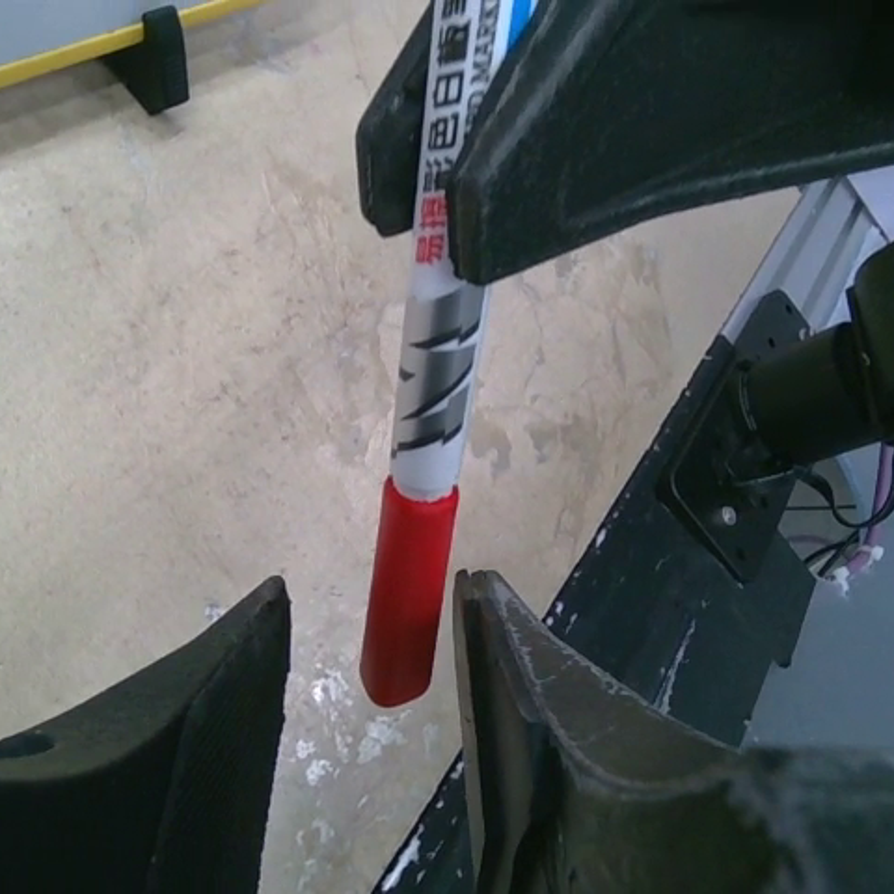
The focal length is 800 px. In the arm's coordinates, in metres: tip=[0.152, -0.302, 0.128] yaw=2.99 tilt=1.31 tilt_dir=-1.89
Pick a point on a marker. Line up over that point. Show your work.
Marker: pixel (423, 475)
Spot straight below the gripper: (190, 669)
Offset right in the picture ≈ -0.019 m, ignoring height (the point only appears right of the landing spot because of the viewpoint)
Offset up in the picture ≈ 0.003 m
Picture right, in the arm's axes = (cos(yaw), sin(yaw)) = (cos(2.99), sin(2.99)) = (-0.989, 0.151)
Picture up, in the arm's axes = (-sin(yaw), cos(yaw)) = (-0.151, -0.989)
Move = offset right * picture right + offset up * picture up = -0.019 * (-0.989, 0.151) + 0.003 * (-0.151, -0.989) = (0.018, -0.006) m
New position = tip + move = (0.152, -0.302) + (0.018, -0.006) = (0.170, -0.308) m
Distance to move = sqrt(0.018^2 + (-0.006)^2) = 0.019 m
Lined up before moving (within 0.02 m)? 0.019 < 0.02, so yes
